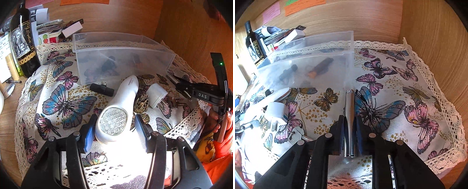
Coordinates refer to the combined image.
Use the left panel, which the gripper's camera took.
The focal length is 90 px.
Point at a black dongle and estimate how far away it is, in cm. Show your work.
Location: (102, 89)
Edges: (91, 84), (114, 91)
Size in the image = √((114 − 91)² + (91 − 84)²) = 24 px
Real size ≈ 4.5 cm
Depth = focal length × real size / size in the image = 90 × 4.5 / 24 = 16.9 cm
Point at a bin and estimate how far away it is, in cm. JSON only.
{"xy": [119, 61], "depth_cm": 15.9}
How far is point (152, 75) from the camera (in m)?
0.228
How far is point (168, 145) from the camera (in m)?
0.062
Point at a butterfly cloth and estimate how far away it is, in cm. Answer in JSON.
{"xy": [64, 102], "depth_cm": 13.3}
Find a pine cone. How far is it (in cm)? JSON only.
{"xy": [141, 102], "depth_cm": 13.6}
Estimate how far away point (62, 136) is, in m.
0.095
